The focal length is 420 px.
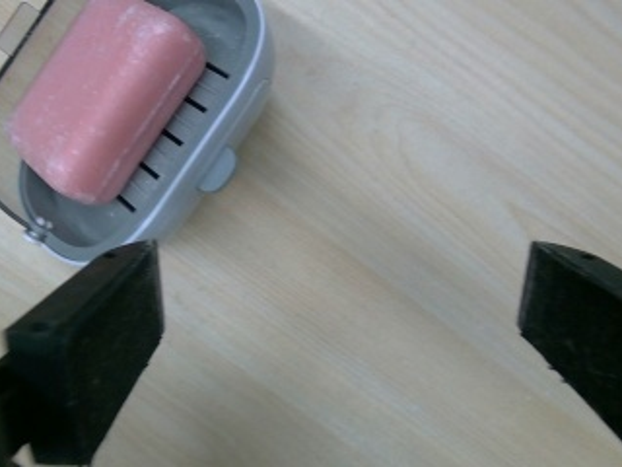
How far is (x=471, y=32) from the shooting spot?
21.3 centimetres

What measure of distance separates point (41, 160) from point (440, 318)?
19.5 cm

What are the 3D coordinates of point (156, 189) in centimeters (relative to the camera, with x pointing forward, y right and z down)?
(16.6, -6.1, -1.7)

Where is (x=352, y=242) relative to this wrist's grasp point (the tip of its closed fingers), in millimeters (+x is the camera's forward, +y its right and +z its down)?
(103, 14, -2)

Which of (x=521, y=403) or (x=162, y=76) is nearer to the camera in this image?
(x=162, y=76)

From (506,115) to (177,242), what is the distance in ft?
0.586

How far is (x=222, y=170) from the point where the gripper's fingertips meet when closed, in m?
0.080

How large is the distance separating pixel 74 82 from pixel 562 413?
0.914 ft

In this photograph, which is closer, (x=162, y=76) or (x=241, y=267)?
(x=162, y=76)

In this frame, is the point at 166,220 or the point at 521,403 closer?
the point at 166,220

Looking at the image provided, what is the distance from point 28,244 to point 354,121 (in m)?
0.174

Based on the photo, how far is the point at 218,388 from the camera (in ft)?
0.707

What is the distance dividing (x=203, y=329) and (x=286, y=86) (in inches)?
5.11

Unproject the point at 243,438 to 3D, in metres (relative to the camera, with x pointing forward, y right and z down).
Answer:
(0.217, -0.035, 0.106)

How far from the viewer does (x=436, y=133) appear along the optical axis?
215 mm

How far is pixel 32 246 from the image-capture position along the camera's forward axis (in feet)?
0.681

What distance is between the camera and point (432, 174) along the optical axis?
21.5 centimetres

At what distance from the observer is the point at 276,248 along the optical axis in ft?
0.702

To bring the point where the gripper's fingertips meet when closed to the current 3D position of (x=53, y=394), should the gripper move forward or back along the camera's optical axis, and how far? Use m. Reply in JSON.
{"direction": "back", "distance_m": 0.052}

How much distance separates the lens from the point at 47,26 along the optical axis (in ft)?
0.672

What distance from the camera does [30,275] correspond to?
209 mm

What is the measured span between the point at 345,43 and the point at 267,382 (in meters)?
0.176

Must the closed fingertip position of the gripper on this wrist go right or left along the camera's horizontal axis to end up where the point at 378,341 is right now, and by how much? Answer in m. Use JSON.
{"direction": "right", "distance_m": 0.027}

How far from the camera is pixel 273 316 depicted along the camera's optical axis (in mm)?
215

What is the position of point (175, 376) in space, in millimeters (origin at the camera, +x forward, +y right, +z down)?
(214, -69, 73)
